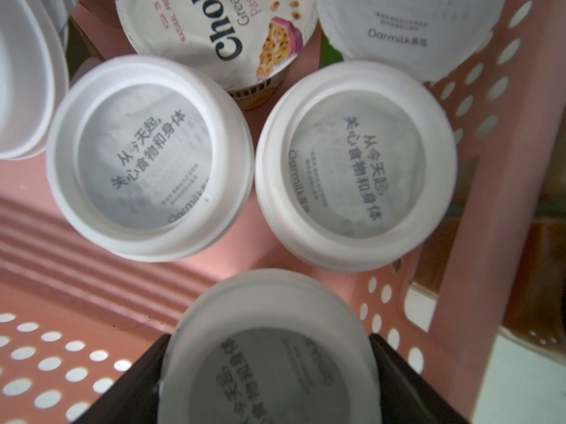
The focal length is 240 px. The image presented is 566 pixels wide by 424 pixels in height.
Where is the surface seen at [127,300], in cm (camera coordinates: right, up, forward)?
(-10.2, -5.4, 15.0)

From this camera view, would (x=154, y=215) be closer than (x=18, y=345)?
Yes

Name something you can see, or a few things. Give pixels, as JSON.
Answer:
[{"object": "seventh cup", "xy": [270, 371]}]

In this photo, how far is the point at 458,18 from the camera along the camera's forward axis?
93mm

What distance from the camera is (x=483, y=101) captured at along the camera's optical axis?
0.335 ft

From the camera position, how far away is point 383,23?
94mm

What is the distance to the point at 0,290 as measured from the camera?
0.133m

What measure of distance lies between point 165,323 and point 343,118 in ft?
0.506

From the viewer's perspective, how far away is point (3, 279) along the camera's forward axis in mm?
139

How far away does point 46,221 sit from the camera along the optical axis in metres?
0.147

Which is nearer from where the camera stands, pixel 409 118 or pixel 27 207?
pixel 409 118

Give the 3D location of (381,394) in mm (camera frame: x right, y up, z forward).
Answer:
(33, -57, 83)

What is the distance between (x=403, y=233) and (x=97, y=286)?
0.587 ft

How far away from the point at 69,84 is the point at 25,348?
12.3 cm

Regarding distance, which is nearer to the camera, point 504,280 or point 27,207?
point 504,280

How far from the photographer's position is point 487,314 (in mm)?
78

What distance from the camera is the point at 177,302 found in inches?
5.99

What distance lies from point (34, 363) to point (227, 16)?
17.7 cm
